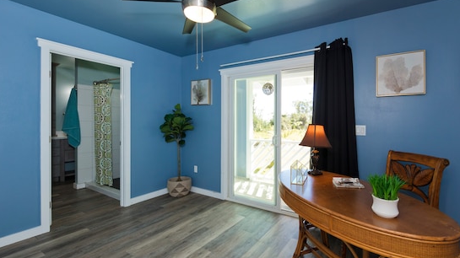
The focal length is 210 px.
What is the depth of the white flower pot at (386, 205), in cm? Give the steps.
Endpoints: (371, 207), (398, 207)
Physical size ≈ 14.4 cm
Size in the image = 398 - 371 = 27 px
Depth = focal length × physical size / size in the image = 210 × 14.4 / 27 = 112.0 cm
